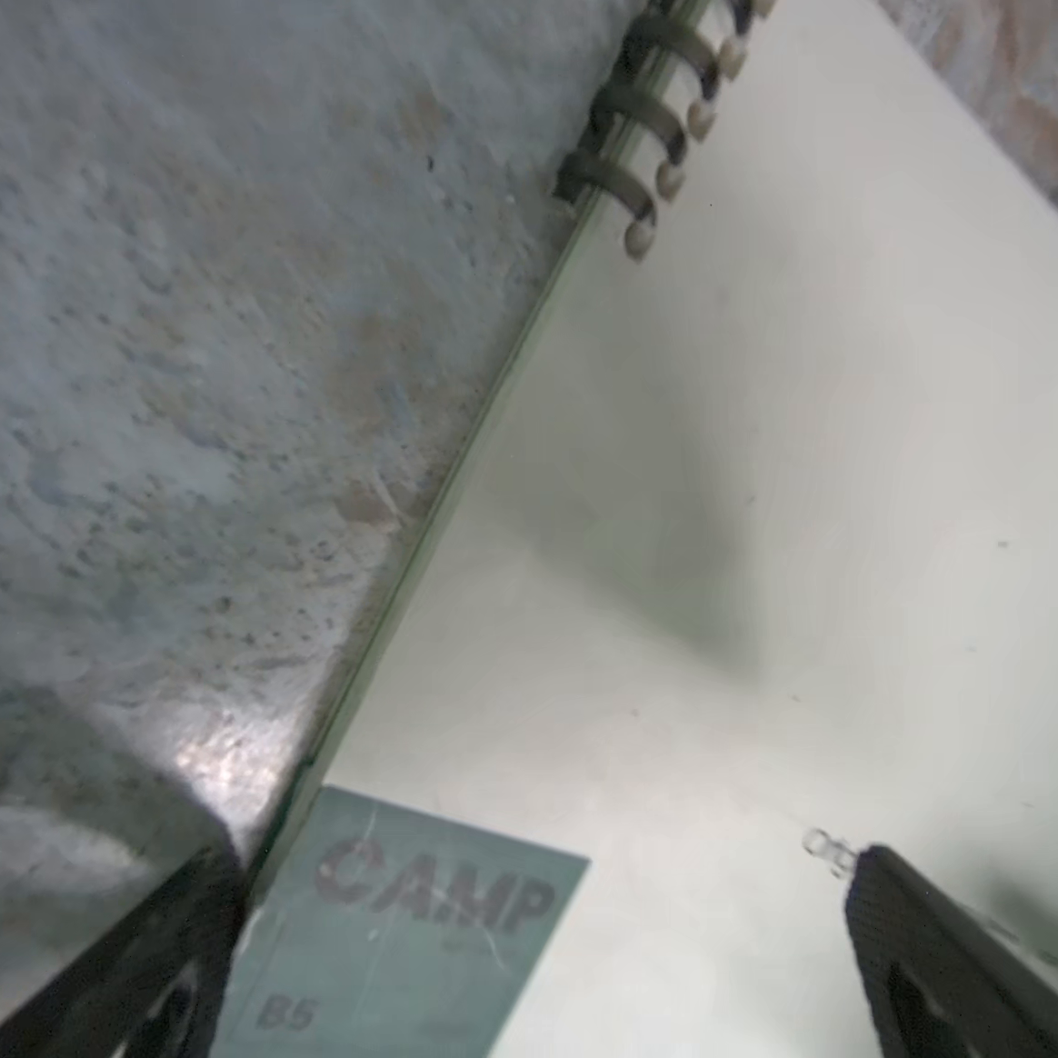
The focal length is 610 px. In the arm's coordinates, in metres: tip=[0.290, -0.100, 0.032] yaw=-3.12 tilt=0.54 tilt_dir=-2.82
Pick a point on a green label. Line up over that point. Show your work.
Green label: at (420, 919)
Where the gripper would land: (496, 794)
Gap right in the picture ≈ -0.014 m
Gap up in the picture ≈ -0.020 m
Picture right, in the arm's axes = (cos(yaw), sin(yaw)) = (cos(-3.12), sin(-3.12)) = (-1.000, -0.022)
Picture up, in the arm's axes = (-sin(yaw), cos(yaw)) = (0.022, -1.000)
Move = gap right × picture right + gap up × picture up = -0.014 × (-1.000, -0.022) + (-0.020) × (0.022, -1.000) = (0.014, 0.020) m
Target = tip + move = (0.290, -0.100) + (0.014, 0.020) = (0.304, -0.080) m
Distance to move = √(0.014² + 0.020²) = 0.024 m
Already lined up (within 0.02 m)? 0.024 ≥ 0.02, so no
